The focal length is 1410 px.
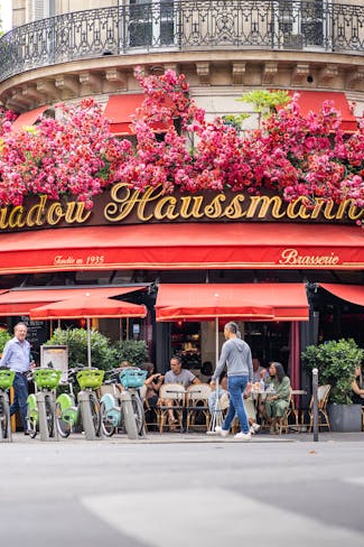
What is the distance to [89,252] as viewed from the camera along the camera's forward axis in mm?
24467

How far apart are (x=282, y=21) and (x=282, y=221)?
3749 millimetres

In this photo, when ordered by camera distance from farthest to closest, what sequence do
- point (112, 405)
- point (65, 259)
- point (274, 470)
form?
point (65, 259)
point (112, 405)
point (274, 470)

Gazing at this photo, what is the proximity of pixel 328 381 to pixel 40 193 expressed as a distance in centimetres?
680

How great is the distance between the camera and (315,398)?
19514 mm

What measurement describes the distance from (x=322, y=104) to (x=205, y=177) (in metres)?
2.72

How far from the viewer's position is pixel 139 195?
84.1 feet

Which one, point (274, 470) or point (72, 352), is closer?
point (274, 470)

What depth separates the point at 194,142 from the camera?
26292mm

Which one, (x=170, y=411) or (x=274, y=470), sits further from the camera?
(x=170, y=411)

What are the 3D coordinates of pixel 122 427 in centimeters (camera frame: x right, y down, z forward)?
(-93, 241, 2208)

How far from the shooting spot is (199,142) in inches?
989

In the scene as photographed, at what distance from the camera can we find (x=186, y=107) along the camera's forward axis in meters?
25.4

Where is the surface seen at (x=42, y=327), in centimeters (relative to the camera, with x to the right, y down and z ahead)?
(-256, 99, 2588)

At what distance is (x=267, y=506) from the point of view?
344 inches

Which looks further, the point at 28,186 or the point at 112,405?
the point at 28,186

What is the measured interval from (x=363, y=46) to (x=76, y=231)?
6.35 m

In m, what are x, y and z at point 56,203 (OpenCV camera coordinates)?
(-2.33, -1.30, 26.25)

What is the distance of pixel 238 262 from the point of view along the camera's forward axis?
2396 centimetres

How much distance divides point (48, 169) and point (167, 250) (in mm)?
3334

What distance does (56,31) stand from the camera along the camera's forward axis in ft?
89.0

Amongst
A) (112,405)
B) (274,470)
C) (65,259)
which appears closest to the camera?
(274,470)

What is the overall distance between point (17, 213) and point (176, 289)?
4.64 metres
